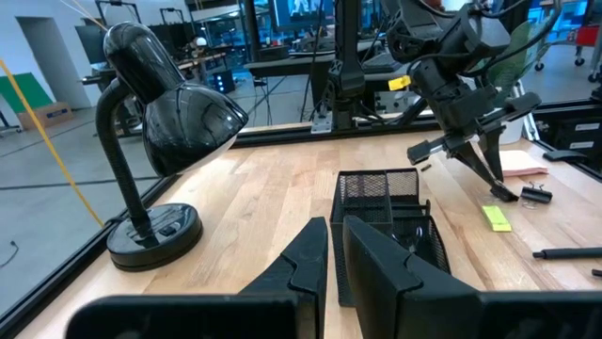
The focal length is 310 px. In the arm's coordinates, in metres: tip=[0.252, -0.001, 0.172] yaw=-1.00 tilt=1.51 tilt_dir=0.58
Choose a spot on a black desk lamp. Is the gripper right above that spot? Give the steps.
Black desk lamp: at (193, 121)
Where the gripper would land: below the picture
Gap right in the picture ≈ -0.136 m
Gap up in the picture ≈ 0.240 m
Picture right, in the arm's axes = (cos(yaw), sin(yaw)) = (cos(-1.00), sin(-1.00)) = (0.540, -0.841)
Picture up, in the arm's axes = (-sin(yaw), cos(yaw)) = (0.841, 0.540)
Move = gap right · picture right + gap up · picture up = -0.136 · (0.540, -0.841) + 0.240 · (0.841, 0.540) = (0.128, 0.244) m
Goal = tip + move = (0.252, -0.001) + (0.128, 0.244) = (0.380, 0.243) m
Length of the move = √(0.128² + 0.244²) = 0.276 m
Lined up (within 0.02 m)? 0.276 ≥ 0.02, so no
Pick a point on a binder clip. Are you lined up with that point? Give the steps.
Binder clip: at (531, 193)
Where the gripper would land: below the picture
Gap right in the picture ≈ 0.288 m
Gap up in the picture ≈ 0.281 m
Picture right, in the arm's axes = (cos(yaw), sin(yaw)) = (cos(-1.00), sin(-1.00)) = (0.540, -0.841)
Picture up, in the arm's axes = (-sin(yaw), cos(yaw)) = (0.841, 0.540)
Move = gap right · picture right + gap up · picture up = 0.288 · (0.540, -0.841) + 0.281 · (0.841, 0.540) = (0.392, -0.090) m
Goal = tip + move = (0.252, -0.001) + (0.392, -0.090) = (0.644, -0.091) m
Length of the move = √(0.392² + (-0.090)²) = 0.402 m
Lined up (within 0.02 m)? 0.402 ≥ 0.02, so no
